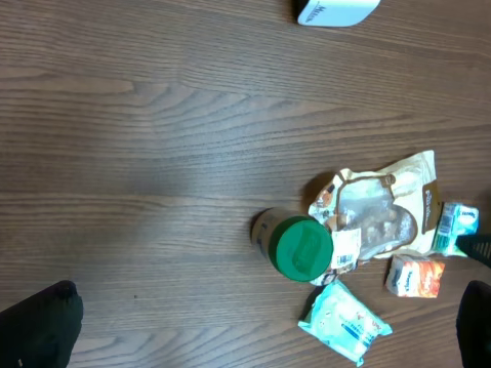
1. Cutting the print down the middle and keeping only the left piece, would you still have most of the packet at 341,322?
no
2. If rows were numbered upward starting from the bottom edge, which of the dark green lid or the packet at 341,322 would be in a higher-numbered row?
the dark green lid
